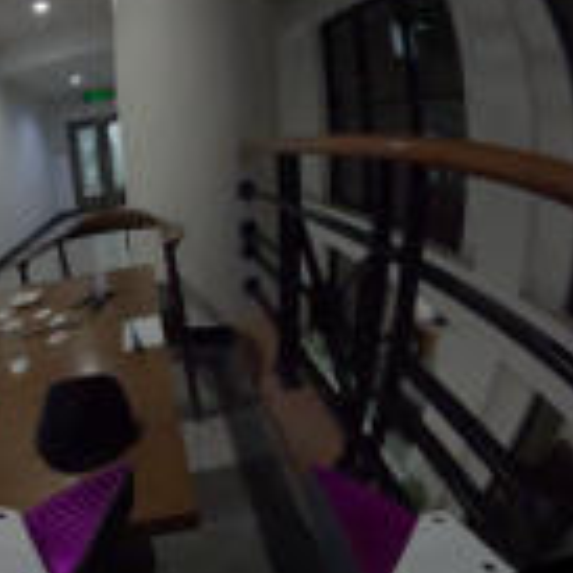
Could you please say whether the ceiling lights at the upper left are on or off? They are on.
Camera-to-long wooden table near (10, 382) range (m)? 0.39 metres
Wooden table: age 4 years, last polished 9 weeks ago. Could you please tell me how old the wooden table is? The wooden table is 4 years old.
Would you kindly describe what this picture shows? A gripper with purple fingers is near a wooden table with a dark rounded object and small pale items on it, beside a wooden chair and a railing with dark metal bars, with a corridor in the background.
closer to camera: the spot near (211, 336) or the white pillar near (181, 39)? the white pillar
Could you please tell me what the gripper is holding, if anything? Nothing, it appears empty.
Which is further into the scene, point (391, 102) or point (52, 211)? point (52, 211)
